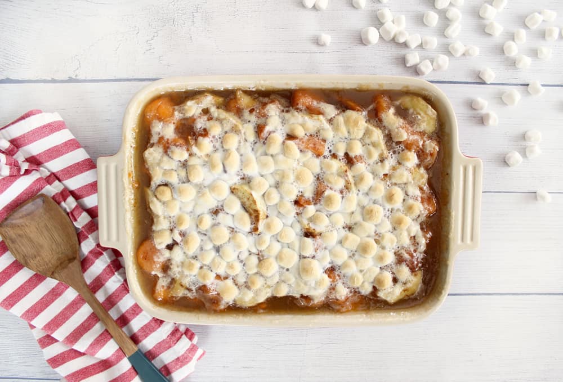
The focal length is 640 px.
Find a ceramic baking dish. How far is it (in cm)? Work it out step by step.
Pixel: (452, 201)
Edges: (100, 198), (480, 204)
Size in the image = sqrt((480 - 100)^2 + (204 - 198)^2) = 380 px
True size: about 38.2 cm
Depth = focal length * true size / size in the image = 640 * 38.2 / 380 = 64.3 cm
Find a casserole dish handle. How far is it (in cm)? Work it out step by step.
Pixel: (111, 202)
Edges: (110, 157), (113, 247)
Size in the image = sqrt((113 - 110)^2 + (247 - 157)^2) = 90 px
True size: about 9.0 cm
Depth = focal length * true size / size in the image = 640 * 9.0 / 90 = 64.0 cm
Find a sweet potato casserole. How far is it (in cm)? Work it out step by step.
Pixel: (290, 199)
Edges: (146, 201), (434, 194)
Size in the image = sqrt((434 - 146)^2 + (201 - 194)^2) = 288 px
True size: about 28.8 cm
Depth = focal length * true size / size in the image = 640 * 28.8 / 288 = 64.0 cm
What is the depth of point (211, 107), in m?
0.64
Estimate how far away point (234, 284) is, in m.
0.65
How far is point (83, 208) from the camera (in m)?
0.70
